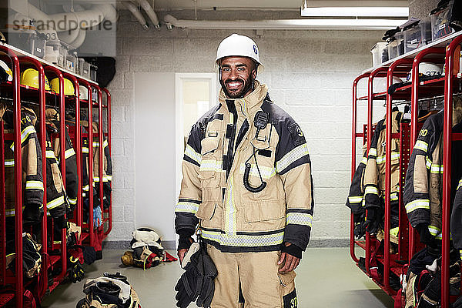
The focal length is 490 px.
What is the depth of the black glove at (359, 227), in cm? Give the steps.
Endpoints: (359, 213), (359, 239)
Actual span ≈ 23.2 cm
Apparent span = 239 - 213 = 26 px
Distance = focal length * actual span / apparent span = 490 * 23.2 / 26 = 437.2 cm
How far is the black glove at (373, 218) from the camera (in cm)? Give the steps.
Endpoints: (373, 207), (371, 233)
Actual span ≈ 22.1 cm
Apparent span = sqrt((373 - 371)^2 + (233 - 207)^2) = 26 px
Distance = focal length * actual span / apparent span = 490 * 22.1 / 26 = 416.5 cm
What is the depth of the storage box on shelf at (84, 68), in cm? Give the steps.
Endpoints: (83, 58), (84, 77)
Actual span ≈ 20.8 cm
Apparent span = sqrt((84 - 83)^2 + (77 - 58)^2) = 19 px
Distance = focal length * actual span / apparent span = 490 * 20.8 / 19 = 536.4 cm
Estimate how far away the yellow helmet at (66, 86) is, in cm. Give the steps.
Endpoints: (50, 87), (74, 87)
Actual span ≈ 22.7 cm
Apparent span = 74 - 50 = 24 px
Distance = focal length * actual span / apparent span = 490 * 22.7 / 24 = 463.5 cm
